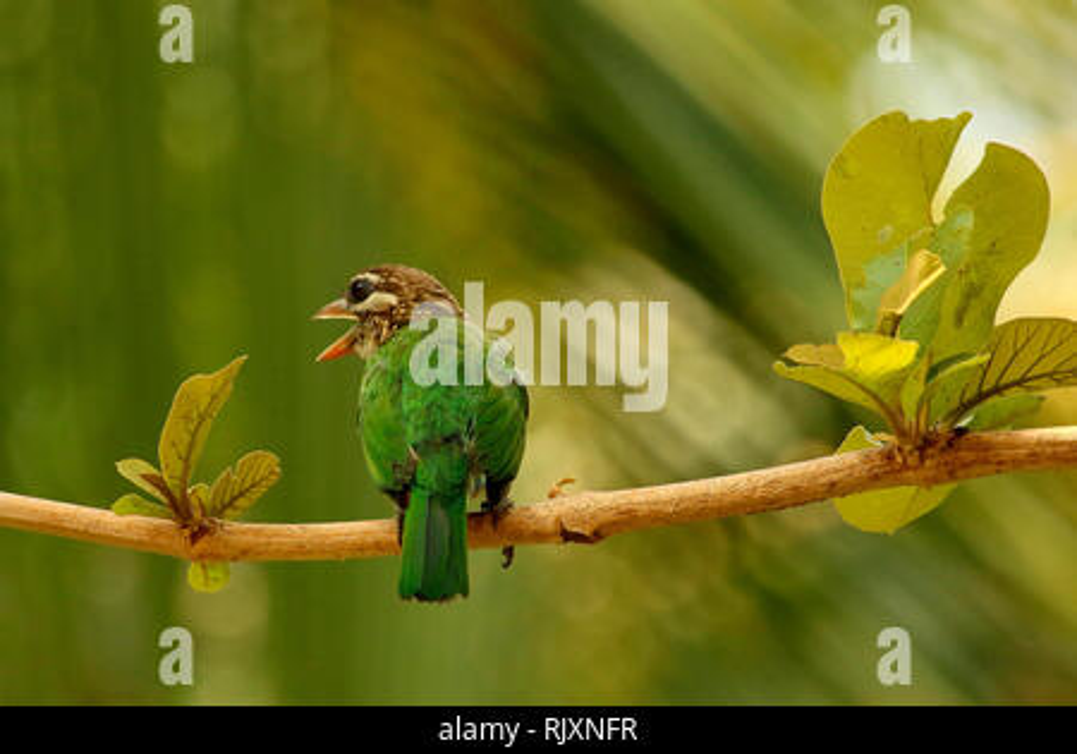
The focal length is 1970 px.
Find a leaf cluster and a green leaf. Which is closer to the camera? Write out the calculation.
Leaf cluster: at (183, 465), depth ≈ 92.6 cm
Green leaf: at (884, 202), depth ≈ 80.9 cm
Depths: 80.9 < 92.6
Closer: green leaf
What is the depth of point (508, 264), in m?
1.233
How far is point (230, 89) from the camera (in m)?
1.263
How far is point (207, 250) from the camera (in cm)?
121.5
